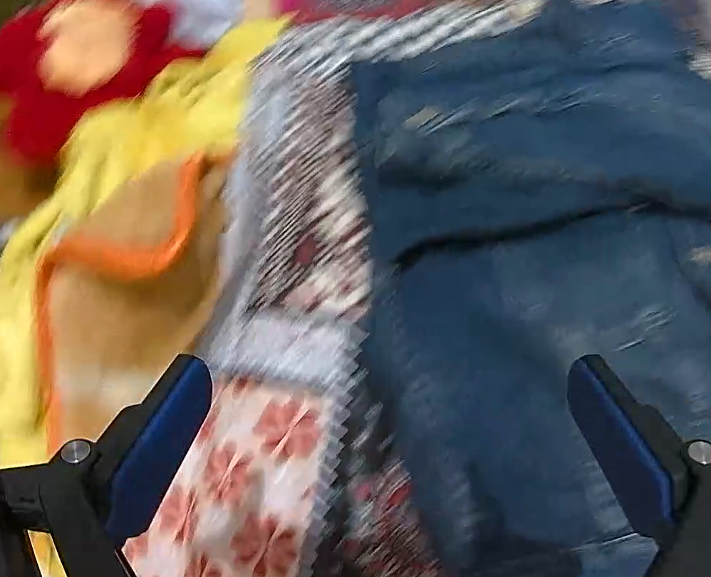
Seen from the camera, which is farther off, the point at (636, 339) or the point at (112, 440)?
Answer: That would be the point at (636, 339).
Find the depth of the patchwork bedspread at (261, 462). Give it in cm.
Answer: Its depth is about 24.5 centimeters.
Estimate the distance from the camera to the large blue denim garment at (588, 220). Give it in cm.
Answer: Depth: 25.7 centimeters.
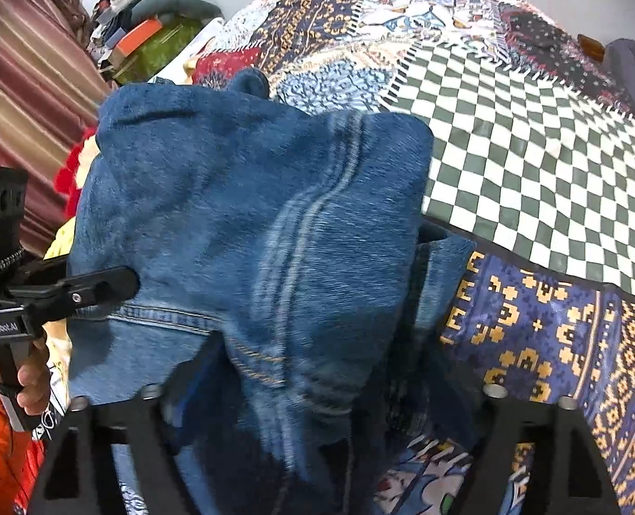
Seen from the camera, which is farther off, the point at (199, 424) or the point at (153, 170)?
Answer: That would be the point at (153, 170).
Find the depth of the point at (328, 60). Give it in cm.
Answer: Its depth is about 21.7 centimeters.
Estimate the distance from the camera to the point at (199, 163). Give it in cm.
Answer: Depth: 11.3 centimeters.
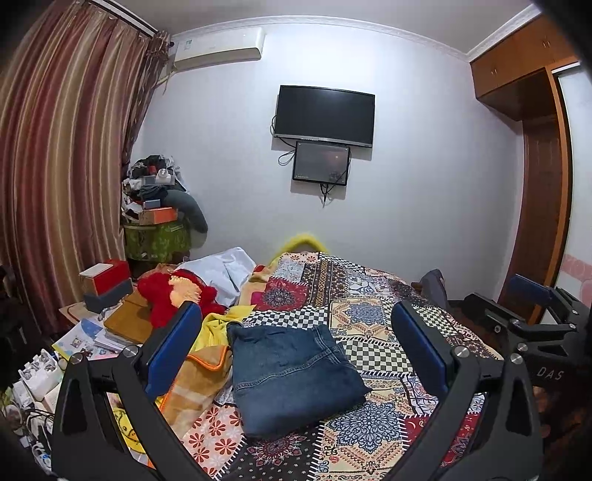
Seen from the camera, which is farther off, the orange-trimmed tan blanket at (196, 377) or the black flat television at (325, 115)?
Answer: That would be the black flat television.
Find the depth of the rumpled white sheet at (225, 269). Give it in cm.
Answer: Its depth is about 107.5 centimeters.
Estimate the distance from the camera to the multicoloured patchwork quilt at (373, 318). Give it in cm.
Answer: Depth: 61.0 centimeters.
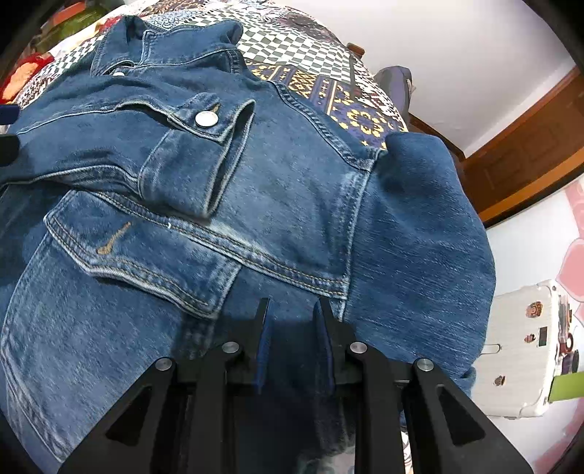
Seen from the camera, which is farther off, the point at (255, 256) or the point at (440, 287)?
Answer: That would be the point at (255, 256).
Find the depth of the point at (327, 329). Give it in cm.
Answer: Its depth is about 8.4 centimeters.
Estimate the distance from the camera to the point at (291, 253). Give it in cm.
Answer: Depth: 14.4 centimeters.
